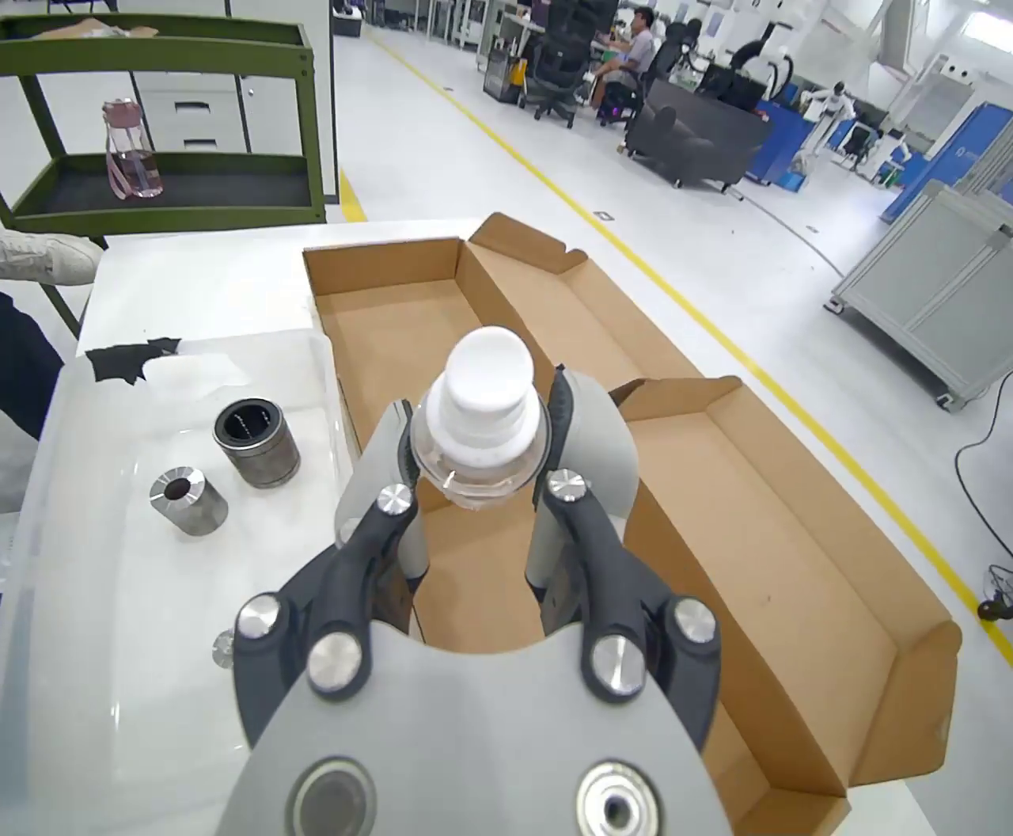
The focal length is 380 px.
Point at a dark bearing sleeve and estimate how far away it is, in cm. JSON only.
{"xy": [257, 441], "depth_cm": 28.8}
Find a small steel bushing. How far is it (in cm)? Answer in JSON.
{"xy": [190, 499], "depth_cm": 27.1}
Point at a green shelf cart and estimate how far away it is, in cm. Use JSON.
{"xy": [233, 62], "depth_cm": 61.7}
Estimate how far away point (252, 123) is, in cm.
146.4
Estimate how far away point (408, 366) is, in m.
0.448
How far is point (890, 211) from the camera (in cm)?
356.4
